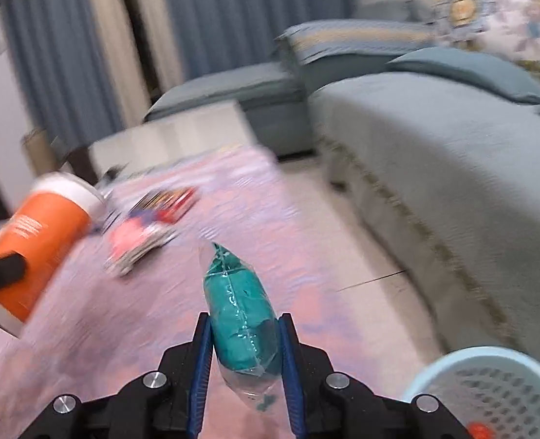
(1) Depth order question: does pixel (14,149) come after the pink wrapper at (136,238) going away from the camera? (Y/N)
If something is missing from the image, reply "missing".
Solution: Y.
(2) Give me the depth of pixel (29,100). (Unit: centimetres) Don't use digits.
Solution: One hundred seventy-five centimetres.
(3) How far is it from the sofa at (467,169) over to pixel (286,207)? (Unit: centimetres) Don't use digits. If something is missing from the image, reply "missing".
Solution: Thirty-one centimetres.
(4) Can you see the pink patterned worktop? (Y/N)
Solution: Y.
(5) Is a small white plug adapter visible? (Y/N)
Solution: N.
